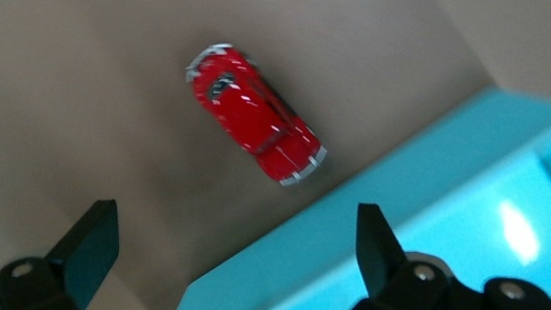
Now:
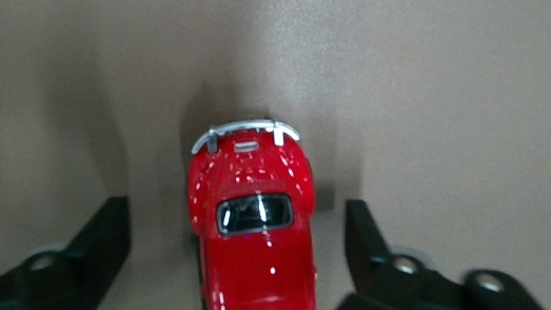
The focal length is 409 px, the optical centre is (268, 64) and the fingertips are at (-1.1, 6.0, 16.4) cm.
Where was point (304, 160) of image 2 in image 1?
[238, 54]
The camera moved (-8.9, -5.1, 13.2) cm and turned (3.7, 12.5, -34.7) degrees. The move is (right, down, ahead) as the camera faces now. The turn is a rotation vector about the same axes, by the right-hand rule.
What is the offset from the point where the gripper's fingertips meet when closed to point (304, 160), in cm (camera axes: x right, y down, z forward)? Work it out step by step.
Same point in image 1: (238, 54)
Lens distortion: small
With the camera's turn undone = (238, 54) rotated by (-3.7, -12.5, 34.7) degrees = (155, 36)
Disparity in x = 155 - 304 = -149 px
Pixels from centre = 155 - 268 = -113 px
Depth = (focal length · move right - pixels from centre · move ahead) / disparity = (409 · (-8.9) - (-113) · 13.2) / (-149) = (-3640.1 - (-1491.6)) / (-149) = -2148.5 / (-149) = 14.4 cm
Right of the camera = (x - centre x) · depth / focal length = (304 - 268) · 14.4 / 409 = 1.3 cm
Down from the camera = (y - centre y) · depth / focal length = (160 - 64) · 14.4 / 409 = 3.4 cm
From the fingertips = (right, down, depth) - fingertips = (1.3, 3.4, 14.4) - (-1.1, 6.0, 16.4) = (2.4, -2.6, -2.0) cm
Would closing now pinch that exact spot? no
